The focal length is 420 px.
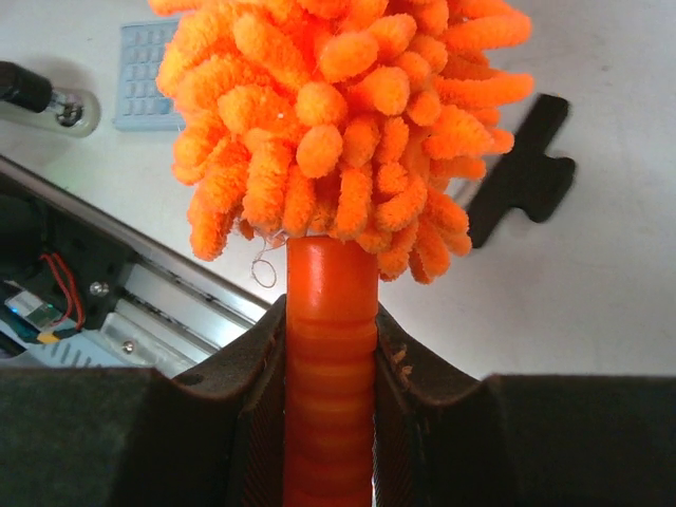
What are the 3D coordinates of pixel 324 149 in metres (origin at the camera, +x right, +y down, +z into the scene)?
(-0.002, -0.022, 0.086)

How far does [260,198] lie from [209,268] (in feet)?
0.760

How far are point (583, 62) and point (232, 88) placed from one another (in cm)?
24.5

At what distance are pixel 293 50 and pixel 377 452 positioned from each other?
0.304 feet

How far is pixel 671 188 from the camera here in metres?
0.233

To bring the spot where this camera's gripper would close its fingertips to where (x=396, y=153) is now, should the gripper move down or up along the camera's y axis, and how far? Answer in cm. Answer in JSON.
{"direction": "up", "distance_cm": 4.1}

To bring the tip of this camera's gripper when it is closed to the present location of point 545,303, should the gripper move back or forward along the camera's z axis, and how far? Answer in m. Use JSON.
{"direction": "forward", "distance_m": 0.097}

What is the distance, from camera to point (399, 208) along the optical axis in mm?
95

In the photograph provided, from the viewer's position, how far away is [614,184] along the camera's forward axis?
0.240 metres

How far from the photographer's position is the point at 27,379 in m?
0.034

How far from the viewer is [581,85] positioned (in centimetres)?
24.7

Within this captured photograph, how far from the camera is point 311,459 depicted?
10.5cm

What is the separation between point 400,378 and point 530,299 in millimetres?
198

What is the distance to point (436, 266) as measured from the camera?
0.112 metres

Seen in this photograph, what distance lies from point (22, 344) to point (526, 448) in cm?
42.1

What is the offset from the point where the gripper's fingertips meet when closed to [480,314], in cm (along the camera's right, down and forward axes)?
(8.9, 1.7, 10.6)

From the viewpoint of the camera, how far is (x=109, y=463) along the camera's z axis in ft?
0.106

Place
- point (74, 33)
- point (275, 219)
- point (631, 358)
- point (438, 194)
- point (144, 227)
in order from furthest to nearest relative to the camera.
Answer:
point (74, 33)
point (144, 227)
point (631, 358)
point (438, 194)
point (275, 219)

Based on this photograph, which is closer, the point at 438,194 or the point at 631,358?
the point at 438,194

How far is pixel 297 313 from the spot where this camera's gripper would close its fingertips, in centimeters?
4.2

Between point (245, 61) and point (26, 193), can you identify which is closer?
point (245, 61)

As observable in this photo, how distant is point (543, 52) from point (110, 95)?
1.045 feet

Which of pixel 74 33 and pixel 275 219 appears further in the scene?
pixel 74 33

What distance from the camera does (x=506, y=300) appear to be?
252mm

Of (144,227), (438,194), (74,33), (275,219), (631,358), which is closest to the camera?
(275,219)

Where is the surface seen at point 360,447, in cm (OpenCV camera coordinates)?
(0.6, 4.8, 10.6)

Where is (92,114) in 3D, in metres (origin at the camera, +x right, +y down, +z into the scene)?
(-0.194, -0.114, 0.330)
